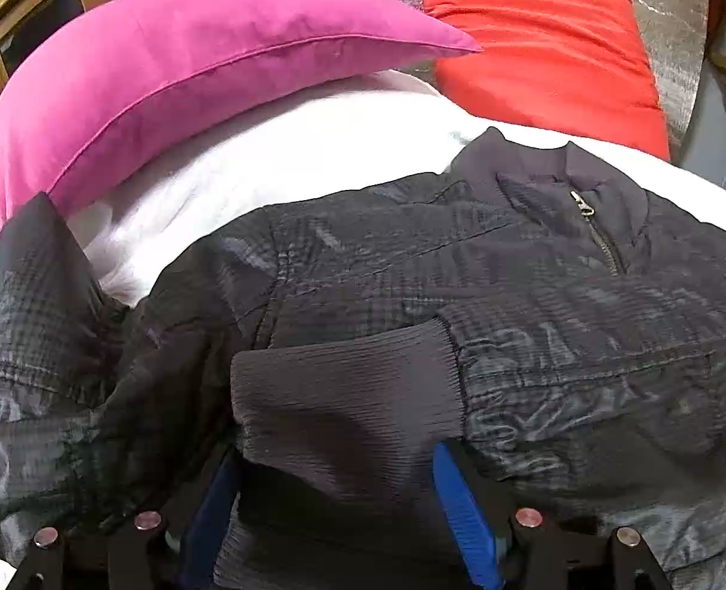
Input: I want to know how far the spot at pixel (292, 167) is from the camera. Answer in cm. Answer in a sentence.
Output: The spot at pixel (292, 167) lies at roughly 27.5 centimeters from the camera.
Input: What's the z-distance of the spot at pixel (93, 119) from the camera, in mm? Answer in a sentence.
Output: The z-distance from the camera to the spot at pixel (93, 119) is 158 millimeters.
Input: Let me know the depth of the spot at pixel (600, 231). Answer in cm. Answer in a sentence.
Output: From the lens, the spot at pixel (600, 231) is about 21.0 centimeters away.
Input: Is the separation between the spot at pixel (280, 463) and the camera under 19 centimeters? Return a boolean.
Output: True
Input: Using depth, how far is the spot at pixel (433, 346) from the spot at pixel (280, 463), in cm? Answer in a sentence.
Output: The distance from the spot at pixel (433, 346) to the spot at pixel (280, 463) is 6.5 centimeters.
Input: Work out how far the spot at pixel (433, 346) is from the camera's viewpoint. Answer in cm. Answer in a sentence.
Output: The camera is separated from the spot at pixel (433, 346) by 12.4 centimeters.
